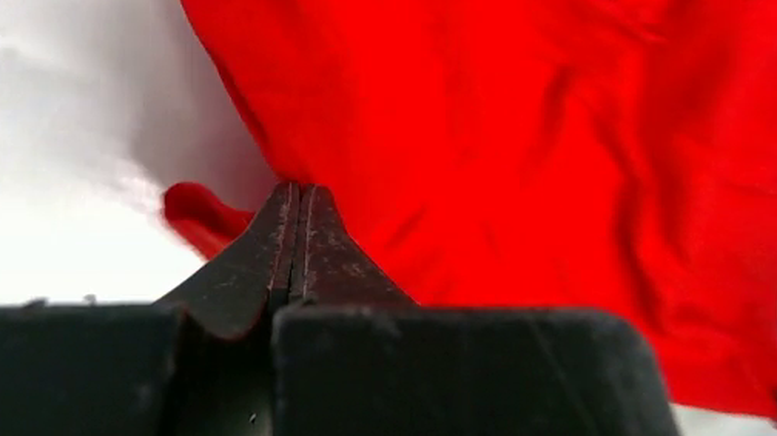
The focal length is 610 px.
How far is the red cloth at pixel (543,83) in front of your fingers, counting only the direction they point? 0.099 m more.
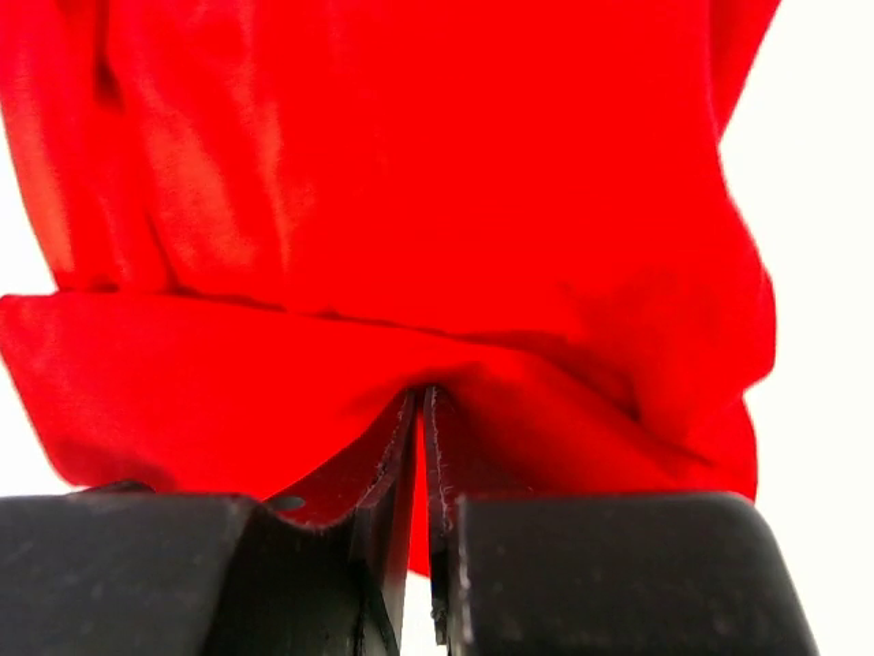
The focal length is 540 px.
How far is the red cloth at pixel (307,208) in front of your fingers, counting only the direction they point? 0.037 m more.
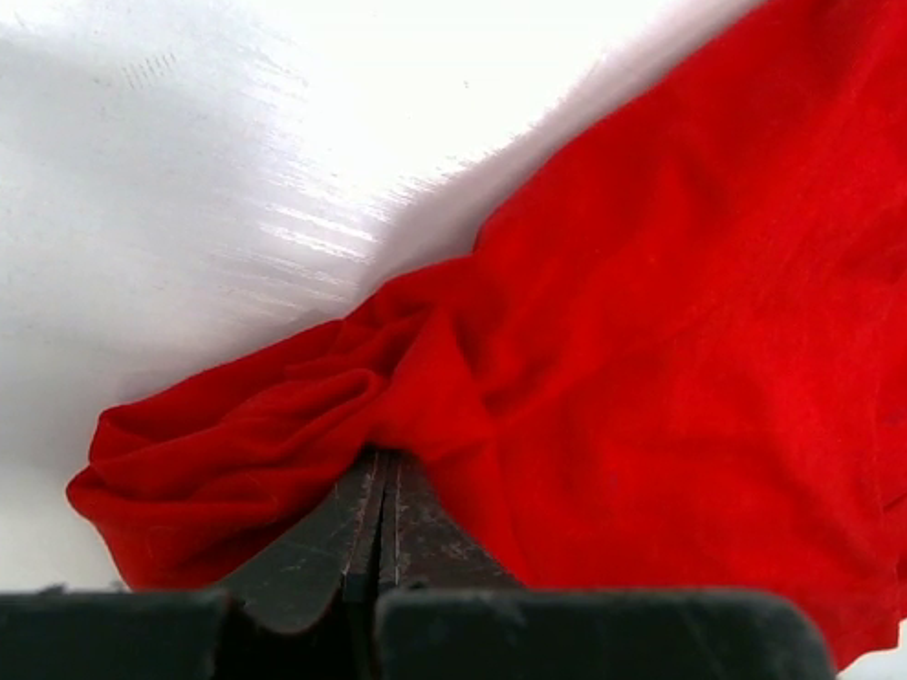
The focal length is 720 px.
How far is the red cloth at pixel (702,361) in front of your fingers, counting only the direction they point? 0.040 m more.
